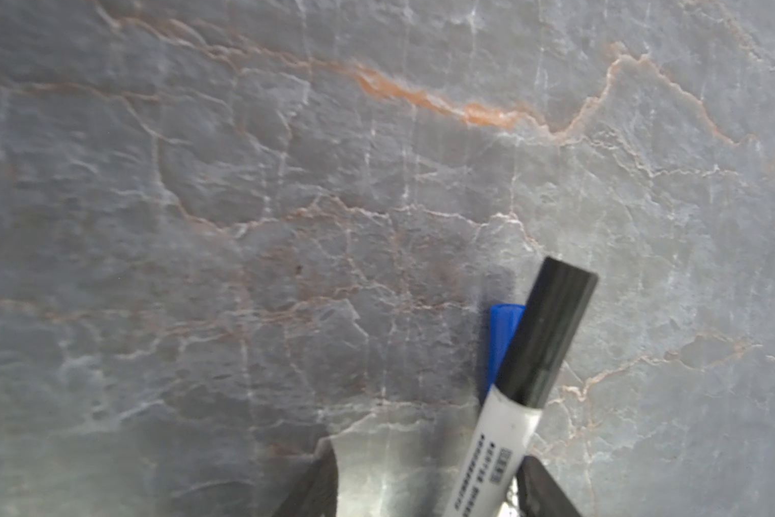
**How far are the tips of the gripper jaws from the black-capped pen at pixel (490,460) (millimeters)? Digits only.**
22

